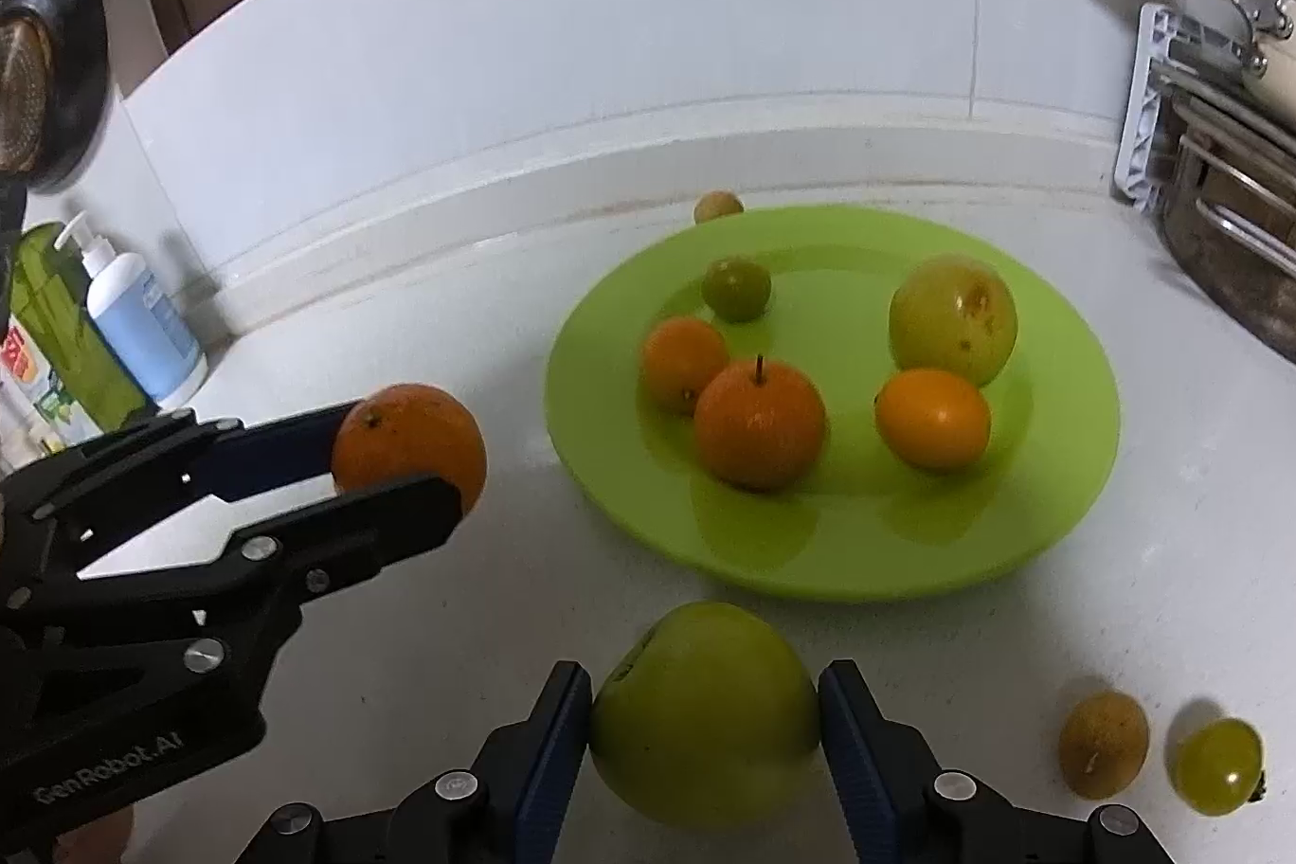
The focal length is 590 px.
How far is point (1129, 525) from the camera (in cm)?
16.4
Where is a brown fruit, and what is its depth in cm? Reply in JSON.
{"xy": [1103, 739], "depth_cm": 10.9}
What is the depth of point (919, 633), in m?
0.156
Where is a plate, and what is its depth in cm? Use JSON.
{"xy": [866, 529], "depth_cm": 16.4}
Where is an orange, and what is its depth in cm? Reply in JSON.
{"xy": [761, 418], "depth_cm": 16.3}
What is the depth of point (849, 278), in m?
0.249
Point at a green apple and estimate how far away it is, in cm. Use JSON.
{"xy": [703, 726], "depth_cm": 10.1}
